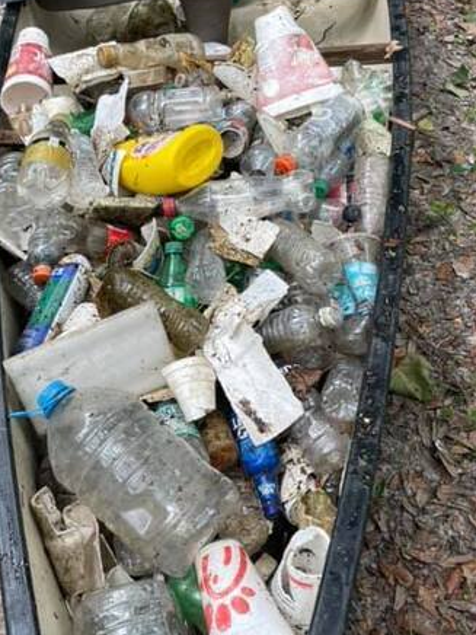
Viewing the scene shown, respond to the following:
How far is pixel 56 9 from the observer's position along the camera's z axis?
136 inches

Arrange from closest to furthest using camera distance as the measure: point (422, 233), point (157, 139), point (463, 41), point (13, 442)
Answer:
point (13, 442) < point (157, 139) < point (422, 233) < point (463, 41)

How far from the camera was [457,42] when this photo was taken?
460cm

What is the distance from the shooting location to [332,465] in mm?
2269

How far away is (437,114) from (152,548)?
2.94m

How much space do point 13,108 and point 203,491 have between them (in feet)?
5.60

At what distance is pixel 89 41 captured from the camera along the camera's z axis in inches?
148

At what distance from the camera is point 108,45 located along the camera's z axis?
3.13 metres

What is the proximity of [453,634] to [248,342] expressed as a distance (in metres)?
1.09

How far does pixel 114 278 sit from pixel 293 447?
29.6 inches

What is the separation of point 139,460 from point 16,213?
36.2 inches

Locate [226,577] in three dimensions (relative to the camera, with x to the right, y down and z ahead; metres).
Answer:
(-0.03, 0.62, 1.96)

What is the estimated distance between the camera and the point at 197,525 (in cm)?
214

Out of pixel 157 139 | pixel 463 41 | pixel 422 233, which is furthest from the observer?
pixel 463 41

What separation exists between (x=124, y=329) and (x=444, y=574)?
1.29 meters

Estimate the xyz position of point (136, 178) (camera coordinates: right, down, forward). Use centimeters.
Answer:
(-33, -45, 261)

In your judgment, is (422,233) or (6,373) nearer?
(6,373)

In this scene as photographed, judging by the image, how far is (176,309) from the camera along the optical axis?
2446 mm

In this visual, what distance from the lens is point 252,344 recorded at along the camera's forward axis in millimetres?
2319

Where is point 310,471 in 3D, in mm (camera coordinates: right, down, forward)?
(198, 420, 2250)

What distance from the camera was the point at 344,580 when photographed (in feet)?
5.77

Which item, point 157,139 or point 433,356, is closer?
point 157,139

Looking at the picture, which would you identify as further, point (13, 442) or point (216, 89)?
point (216, 89)
